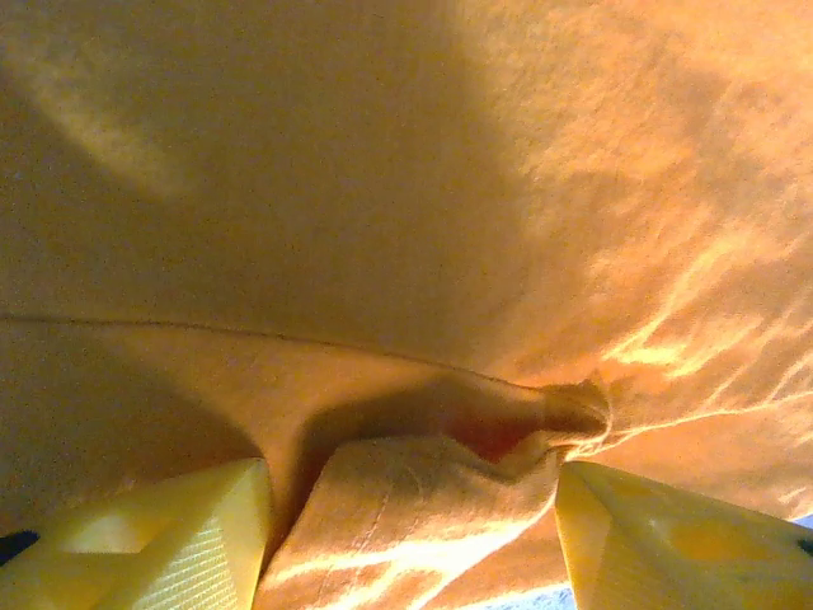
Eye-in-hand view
(1) How should I move, left or right, to get my gripper in line with the yellow cloth @ (261, 197)? Use a full sentence.
Solution: Aligning the TCP with the yellow cloth @ (261, 197) requires a shift to the left.
(2) In the gripper's frame of reference, is the yellow cloth @ (261, 197) up or down from the jaws' axis, and how much? Use a full sentence.
Solution: Measured in the wrist cam image, the yellow cloth @ (261, 197)'s vertical distance from the end effector's aim line is 5.3 cm up.
(3) What's the distance to the yellow cloth @ (261, 197) from the camera position? Use a full sentence.
Solution: The yellow cloth @ (261, 197) has a depth from the camera of 7.5 cm.
